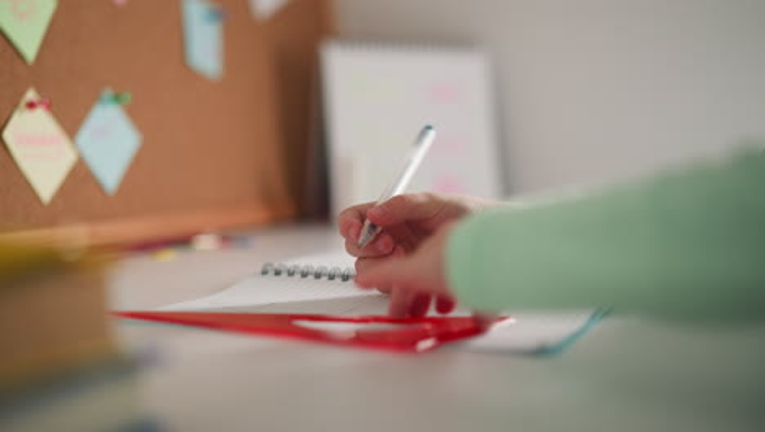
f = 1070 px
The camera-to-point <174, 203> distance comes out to 108 cm.
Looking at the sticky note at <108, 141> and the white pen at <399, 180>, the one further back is the sticky note.
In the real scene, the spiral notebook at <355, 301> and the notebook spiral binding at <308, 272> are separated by 9 cm, point to point.
